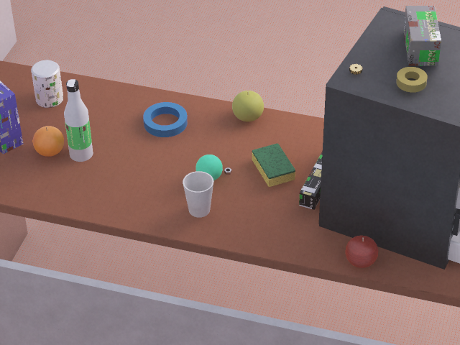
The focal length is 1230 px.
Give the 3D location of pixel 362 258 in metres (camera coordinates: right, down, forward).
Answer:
(0.302, 0.195, 2.798)

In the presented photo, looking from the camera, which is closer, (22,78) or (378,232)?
(378,232)

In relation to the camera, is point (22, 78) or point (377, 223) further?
point (22, 78)

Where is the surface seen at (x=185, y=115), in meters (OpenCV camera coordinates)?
(-0.118, -0.150, 3.216)

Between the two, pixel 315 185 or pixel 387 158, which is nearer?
pixel 387 158

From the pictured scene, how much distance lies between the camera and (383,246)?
9.462 feet

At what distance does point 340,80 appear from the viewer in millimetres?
2669

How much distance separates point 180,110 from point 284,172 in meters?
0.37

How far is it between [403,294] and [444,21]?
85.00 inches

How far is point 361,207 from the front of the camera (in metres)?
2.83

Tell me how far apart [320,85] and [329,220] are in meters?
1.61

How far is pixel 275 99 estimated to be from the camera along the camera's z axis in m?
4.41

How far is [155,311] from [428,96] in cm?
74.4

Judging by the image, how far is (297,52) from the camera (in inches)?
181.44

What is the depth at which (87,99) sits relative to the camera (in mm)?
3307

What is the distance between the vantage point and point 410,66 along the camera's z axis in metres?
2.70

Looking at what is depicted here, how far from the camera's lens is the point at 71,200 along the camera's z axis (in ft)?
9.91
